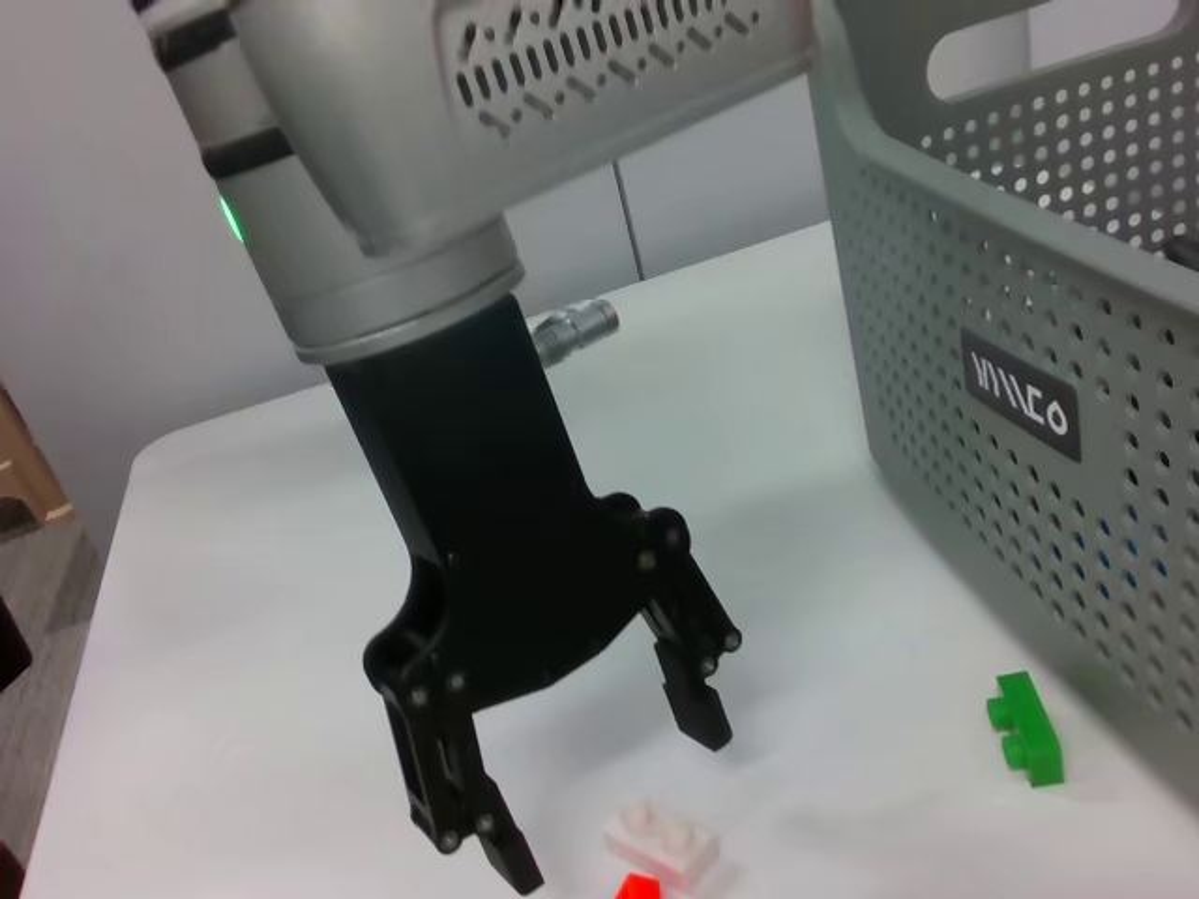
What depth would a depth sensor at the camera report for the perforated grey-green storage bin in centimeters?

28.7 centimeters

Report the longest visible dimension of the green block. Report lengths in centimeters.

3.2 centimeters

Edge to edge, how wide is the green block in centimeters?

1.4 centimeters

